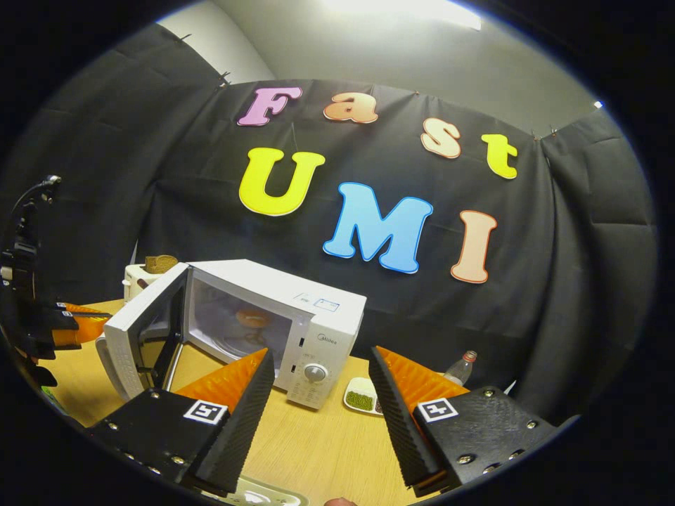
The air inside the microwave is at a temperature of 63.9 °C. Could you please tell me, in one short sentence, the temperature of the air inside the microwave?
The air inside the microwave is at 63.9 °C.
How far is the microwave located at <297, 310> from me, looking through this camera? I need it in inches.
14.8 inches
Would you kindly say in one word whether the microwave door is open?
Yes
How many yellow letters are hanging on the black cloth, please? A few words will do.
Two yellow letters
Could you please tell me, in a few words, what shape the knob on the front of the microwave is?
Round
